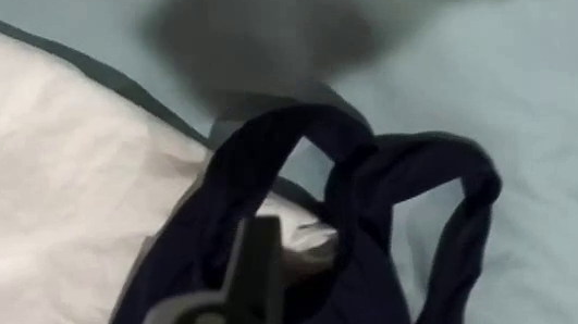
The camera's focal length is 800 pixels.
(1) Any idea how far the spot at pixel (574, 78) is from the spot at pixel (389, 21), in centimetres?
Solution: 9.9 cm
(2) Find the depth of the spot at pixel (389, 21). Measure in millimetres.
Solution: 369 mm
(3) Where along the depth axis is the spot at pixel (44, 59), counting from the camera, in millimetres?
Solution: 344 mm
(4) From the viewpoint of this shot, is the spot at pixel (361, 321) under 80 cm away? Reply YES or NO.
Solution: YES
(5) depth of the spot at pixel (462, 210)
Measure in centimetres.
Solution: 39.1 cm
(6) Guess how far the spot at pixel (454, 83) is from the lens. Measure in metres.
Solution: 0.379 m
